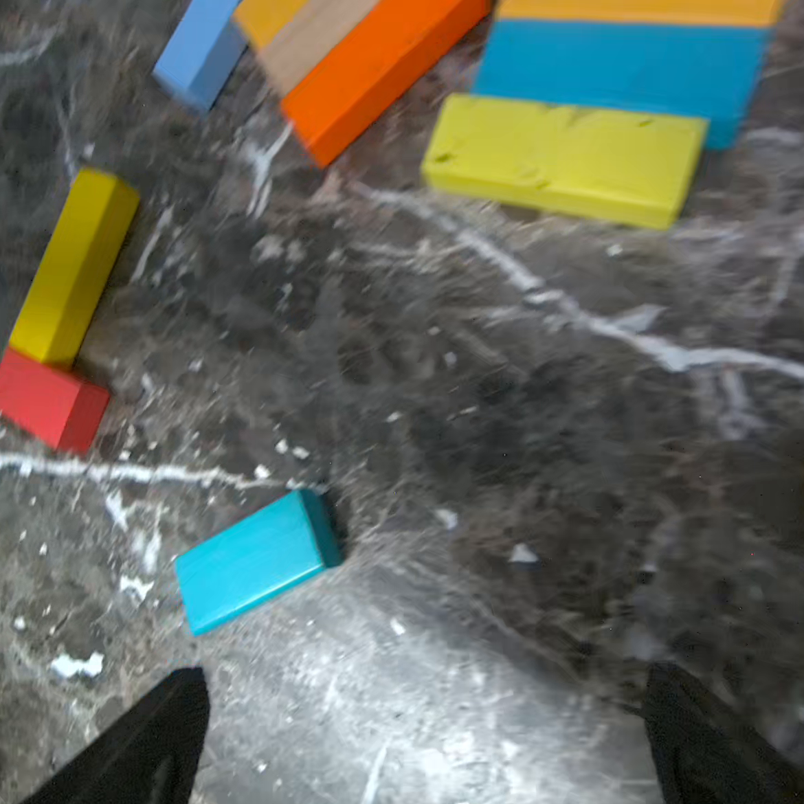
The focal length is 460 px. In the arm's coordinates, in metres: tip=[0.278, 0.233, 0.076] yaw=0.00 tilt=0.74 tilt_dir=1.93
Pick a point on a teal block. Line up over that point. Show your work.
Teal block: at (281, 545)
Going straight down, the gripper lands at: (479, 628)
Offset right in the picture: about -0.068 m
Offset up in the picture: about 0.024 m
Picture right, in the arm's axes = (cos(yaw), sin(yaw)) = (cos(0.00), sin(0.00)) = (1.000, 0.000)
Picture up, in the arm's axes = (-sin(yaw), cos(yaw)) = (0.000, 1.000)
Move = offset right * picture right + offset up * picture up = -0.068 * (1.000, 0.000) + 0.024 * (0.000, 1.000) = (-0.068, 0.024) m
Target = tip + move = (0.278, 0.233) + (-0.068, 0.024) = (0.210, 0.257) m
Distance to move = sqrt((-0.068)^2 + 0.024^2) = 0.072 m
Already lined up (within 0.02 m)? 0.072 >= 0.02, so no
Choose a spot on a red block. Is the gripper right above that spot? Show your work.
Red block: at (38, 396)
Going straight down, the gripper lands at: (479, 628)
Offset right in the picture: about -0.202 m
Offset up in the picture: about 0.084 m
Picture right, in the arm's axes = (cos(yaw), sin(yaw)) = (cos(0.00), sin(0.00)) = (1.000, 0.000)
Picture up, in the arm's axes = (-sin(yaw), cos(yaw)) = (0.000, 1.000)
Move = offset right * picture right + offset up * picture up = -0.202 * (1.000, 0.000) + 0.084 * (0.000, 1.000) = (-0.202, 0.084) m
Target = tip + move = (0.278, 0.233) + (-0.202, 0.084) = (0.076, 0.317) m
Distance to move = sqrt((-0.202)^2 + 0.084^2) = 0.219 m
Lined up (within 0.02 m)? 0.219 >= 0.02, so no
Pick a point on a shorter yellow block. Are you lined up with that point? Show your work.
Shorter yellow block: at (606, 164)
Going straight down, the gripper lands at: (479, 628)
Offset right in the picture: about 0.048 m
Offset up in the picture: about 0.139 m
Picture right, in the arm's axes = (cos(yaw), sin(yaw)) = (cos(0.00), sin(0.00)) = (1.000, 0.000)
Picture up, in the arm's axes = (-sin(yaw), cos(yaw)) = (0.000, 1.000)
Move = offset right * picture right + offset up * picture up = 0.048 * (1.000, 0.000) + 0.139 * (0.000, 1.000) = (0.048, 0.139) m
Target = tip + move = (0.278, 0.233) + (0.048, 0.139) = (0.326, 0.372) m
Distance to move = sqrt(0.048^2 + 0.139^2) = 0.147 m
Lined up (within 0.02 m)? 0.147 >= 0.02, so no
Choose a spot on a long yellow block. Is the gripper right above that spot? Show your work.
Long yellow block: at (84, 247)
Going straight down, the gripper lands at: (479, 628)
Offset right in the picture: about -0.186 m
Offset up in the picture: about 0.152 m
Picture right, in the arm's axes = (cos(yaw), sin(yaw)) = (cos(0.00), sin(0.00)) = (1.000, 0.000)
Picture up, in the arm's axes = (-sin(yaw), cos(yaw)) = (0.000, 1.000)
Move = offset right * picture right + offset up * picture up = -0.186 * (1.000, 0.000) + 0.152 * (0.000, 1.000) = (-0.186, 0.152) m
Target = tip + move = (0.278, 0.233) + (-0.186, 0.152) = (0.092, 0.385) m
Distance to move = sqrt((-0.186)^2 + 0.152^2) = 0.240 m
Lined up (within 0.02 m)? 0.240 >= 0.02, so no
